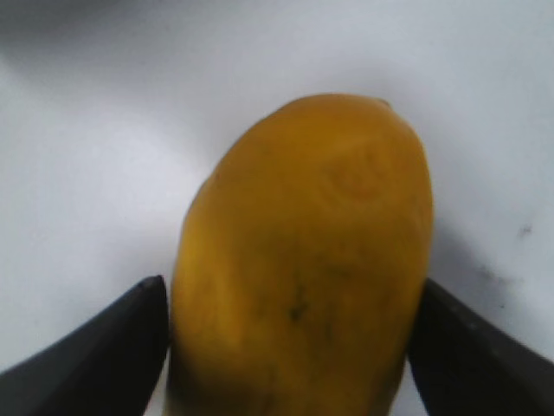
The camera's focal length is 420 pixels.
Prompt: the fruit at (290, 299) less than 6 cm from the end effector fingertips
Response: Yes.

